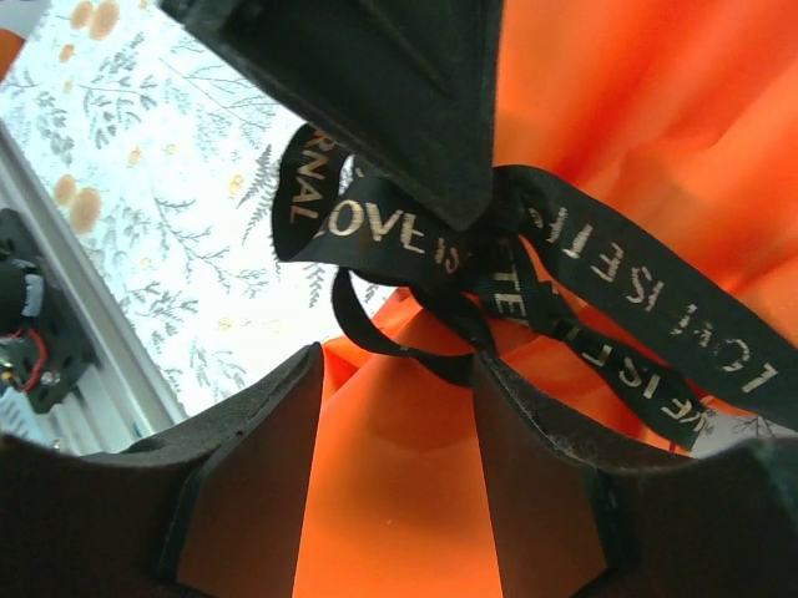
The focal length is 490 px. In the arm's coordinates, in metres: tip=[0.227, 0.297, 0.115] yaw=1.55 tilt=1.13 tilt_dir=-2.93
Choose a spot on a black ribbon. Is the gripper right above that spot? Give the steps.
Black ribbon: pixel (599, 268)
Spot straight below the gripper: (411, 362)
Offset right in the picture ≈ 0.059 m
Offset up in the picture ≈ 0.024 m
Picture right, in the arm's axes = (cos(yaw), sin(yaw)) = (cos(1.55), sin(1.55)) = (0.021, 1.000)
Picture up, in the arm's axes = (-sin(yaw), cos(yaw)) = (-1.000, 0.021)
Move = offset right × picture right + offset up × picture up = 0.059 × (0.021, 1.000) + 0.024 × (-1.000, 0.021) = (-0.023, 0.060) m
Goal = tip + move = (0.227, 0.297) + (-0.023, 0.060) = (0.204, 0.357) m
Distance to move = √((-0.023)² + 0.060²) = 0.064 m
Lined up (within 0.02 m)? 0.064 ≥ 0.02, so no
